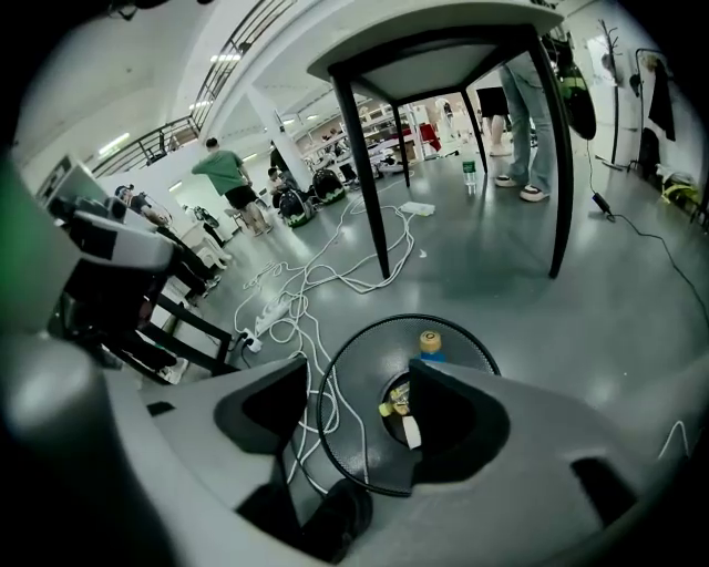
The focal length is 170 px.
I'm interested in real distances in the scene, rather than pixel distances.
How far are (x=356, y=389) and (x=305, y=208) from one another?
1.797 meters

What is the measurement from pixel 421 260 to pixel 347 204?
1.299 meters

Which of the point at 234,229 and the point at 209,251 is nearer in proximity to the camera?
the point at 209,251

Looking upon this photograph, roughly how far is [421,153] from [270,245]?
7.963ft

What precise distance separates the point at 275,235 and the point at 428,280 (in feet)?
6.860

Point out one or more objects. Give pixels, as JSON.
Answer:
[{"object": "green shirt", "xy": [226, 177]}, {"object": "yellow cap", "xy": [429, 342]}, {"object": "black-legged desk", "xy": [442, 45]}, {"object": "bin", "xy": [461, 340]}]

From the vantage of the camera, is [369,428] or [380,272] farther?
[380,272]

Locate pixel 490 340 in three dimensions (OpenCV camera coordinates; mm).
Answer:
(369, 173, 370)

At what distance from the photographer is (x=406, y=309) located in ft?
1.829

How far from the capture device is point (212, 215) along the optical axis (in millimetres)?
3993

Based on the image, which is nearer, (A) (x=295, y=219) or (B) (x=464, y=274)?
(B) (x=464, y=274)

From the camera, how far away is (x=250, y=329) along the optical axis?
2.716 feet

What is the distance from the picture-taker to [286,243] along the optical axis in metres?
1.619

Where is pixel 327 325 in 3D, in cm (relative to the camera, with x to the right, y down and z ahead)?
(-11.4, 19.0, 64.9)

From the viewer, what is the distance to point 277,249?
1602 millimetres

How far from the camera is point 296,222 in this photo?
5.812 ft

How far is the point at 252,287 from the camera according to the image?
1.224m

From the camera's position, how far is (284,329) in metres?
0.727
